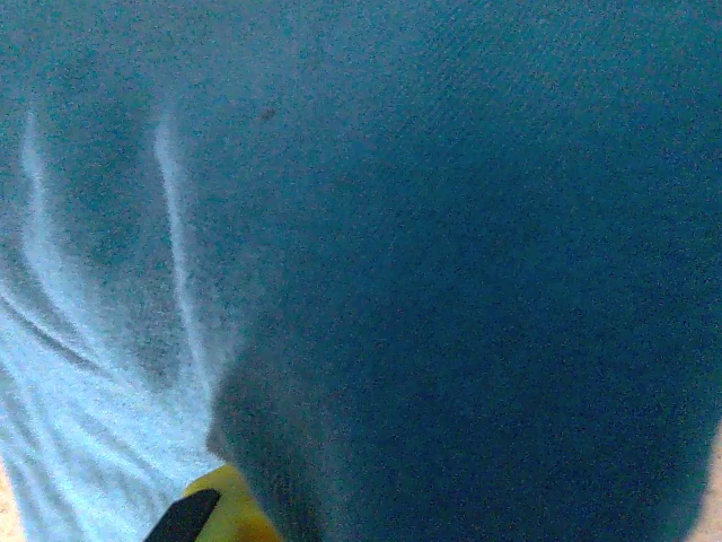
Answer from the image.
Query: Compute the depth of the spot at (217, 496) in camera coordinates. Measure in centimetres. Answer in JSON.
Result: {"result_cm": 6.2}
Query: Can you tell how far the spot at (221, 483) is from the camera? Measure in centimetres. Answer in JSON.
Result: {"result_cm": 6.6}
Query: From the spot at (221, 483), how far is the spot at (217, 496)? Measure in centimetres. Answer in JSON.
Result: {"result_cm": 0.4}
